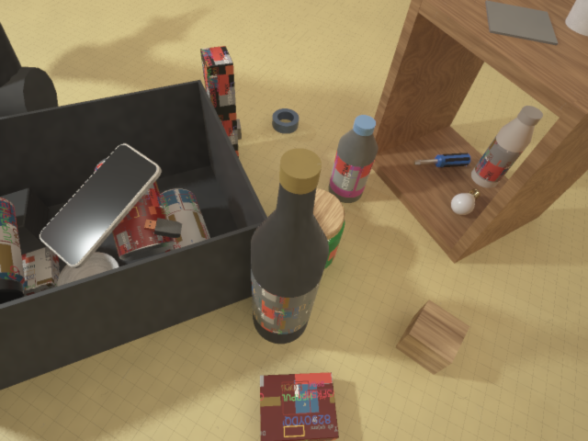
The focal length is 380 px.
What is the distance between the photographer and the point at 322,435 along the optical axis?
1.360 feet

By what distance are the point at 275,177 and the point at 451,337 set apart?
371 mm

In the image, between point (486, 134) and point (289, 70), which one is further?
point (289, 70)

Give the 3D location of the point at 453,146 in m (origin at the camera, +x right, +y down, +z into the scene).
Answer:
(0.302, -0.140, 0.717)

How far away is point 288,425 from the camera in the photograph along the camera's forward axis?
41.7 cm

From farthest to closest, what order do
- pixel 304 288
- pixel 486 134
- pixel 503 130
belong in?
pixel 486 134
pixel 503 130
pixel 304 288

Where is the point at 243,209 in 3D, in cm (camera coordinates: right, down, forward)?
(-6.5, -1.5, 49.1)

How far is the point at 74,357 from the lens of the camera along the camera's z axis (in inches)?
17.88

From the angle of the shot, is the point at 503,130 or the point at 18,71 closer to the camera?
the point at 18,71

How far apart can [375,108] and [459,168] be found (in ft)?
0.715

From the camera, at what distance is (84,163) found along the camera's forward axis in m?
0.551

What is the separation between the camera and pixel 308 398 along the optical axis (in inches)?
17.12

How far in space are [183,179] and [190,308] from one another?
0.246 meters

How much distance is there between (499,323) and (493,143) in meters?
0.282

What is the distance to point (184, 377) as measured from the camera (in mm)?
464

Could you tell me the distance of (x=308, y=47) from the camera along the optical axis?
2.965ft

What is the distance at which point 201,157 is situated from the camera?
2.094 ft
